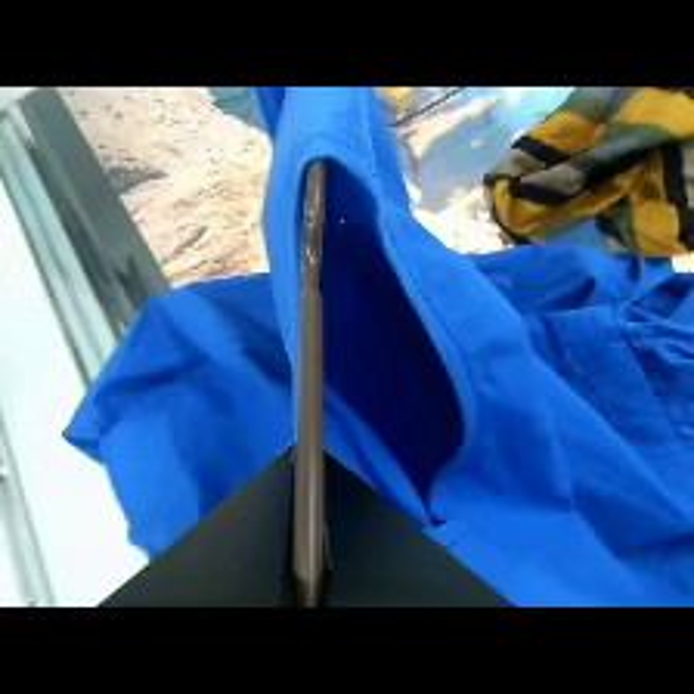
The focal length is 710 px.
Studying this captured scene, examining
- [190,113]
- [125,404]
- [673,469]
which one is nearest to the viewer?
[673,469]

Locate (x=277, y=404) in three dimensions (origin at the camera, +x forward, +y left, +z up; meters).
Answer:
(0.543, 0.018, -0.015)

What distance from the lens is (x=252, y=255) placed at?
26.53 inches

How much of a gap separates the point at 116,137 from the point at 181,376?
404mm

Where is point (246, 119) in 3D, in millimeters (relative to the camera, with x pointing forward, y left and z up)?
(796, 62, 298)

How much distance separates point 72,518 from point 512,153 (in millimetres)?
486

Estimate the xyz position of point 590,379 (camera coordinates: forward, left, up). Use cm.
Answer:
(47.3, -19.2, 0.4)

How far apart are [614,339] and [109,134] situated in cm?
64.9

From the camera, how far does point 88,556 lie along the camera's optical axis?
53.9 centimetres

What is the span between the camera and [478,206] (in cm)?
62.0

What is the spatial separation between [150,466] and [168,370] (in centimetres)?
8.8

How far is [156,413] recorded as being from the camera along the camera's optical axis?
582 millimetres

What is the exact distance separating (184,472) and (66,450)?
0.429 ft

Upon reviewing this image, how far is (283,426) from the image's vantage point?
21.17 inches

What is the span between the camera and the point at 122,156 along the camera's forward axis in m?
0.83

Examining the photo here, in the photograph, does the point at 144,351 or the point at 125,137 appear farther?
the point at 125,137

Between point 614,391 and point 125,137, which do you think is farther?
point 125,137

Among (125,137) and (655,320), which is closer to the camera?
(655,320)

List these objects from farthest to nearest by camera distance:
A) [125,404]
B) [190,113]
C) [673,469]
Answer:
[190,113] > [125,404] > [673,469]

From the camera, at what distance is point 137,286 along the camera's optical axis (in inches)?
27.43

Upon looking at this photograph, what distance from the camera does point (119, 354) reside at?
0.59m

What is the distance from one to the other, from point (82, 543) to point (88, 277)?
0.977ft

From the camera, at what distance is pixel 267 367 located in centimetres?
56.0
